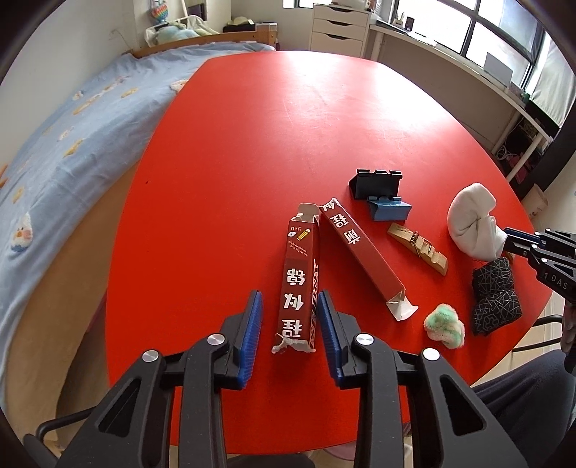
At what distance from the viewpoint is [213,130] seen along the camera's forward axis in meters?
0.212

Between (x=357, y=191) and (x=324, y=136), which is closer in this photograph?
(x=357, y=191)

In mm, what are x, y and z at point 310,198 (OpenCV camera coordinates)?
(16, -35, 168)

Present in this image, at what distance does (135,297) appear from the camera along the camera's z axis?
121mm

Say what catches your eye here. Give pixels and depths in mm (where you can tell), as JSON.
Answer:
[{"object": "bed", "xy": [71, 144]}, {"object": "red table", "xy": [269, 126], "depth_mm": 218}, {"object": "dark red carton", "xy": [298, 281], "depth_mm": 117}, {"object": "crumpled green-white wad", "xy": [444, 326], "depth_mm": 106}]

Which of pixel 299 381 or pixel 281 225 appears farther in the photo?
pixel 281 225

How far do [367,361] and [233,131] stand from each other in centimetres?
23.3

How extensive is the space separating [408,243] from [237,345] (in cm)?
13.4

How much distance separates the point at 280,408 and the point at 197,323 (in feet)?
0.226

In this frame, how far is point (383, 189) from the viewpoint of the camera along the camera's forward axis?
0.164 meters

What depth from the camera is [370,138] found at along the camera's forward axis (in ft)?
0.723

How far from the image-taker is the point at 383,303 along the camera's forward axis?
0.426 feet

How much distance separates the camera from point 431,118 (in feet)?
0.933

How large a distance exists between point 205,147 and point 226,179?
0.191 feet

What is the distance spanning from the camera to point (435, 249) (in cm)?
15.2

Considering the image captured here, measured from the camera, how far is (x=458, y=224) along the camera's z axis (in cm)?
14.7

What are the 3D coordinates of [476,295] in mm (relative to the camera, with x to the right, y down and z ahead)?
(149, 42, 128)

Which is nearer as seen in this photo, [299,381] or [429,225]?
[299,381]
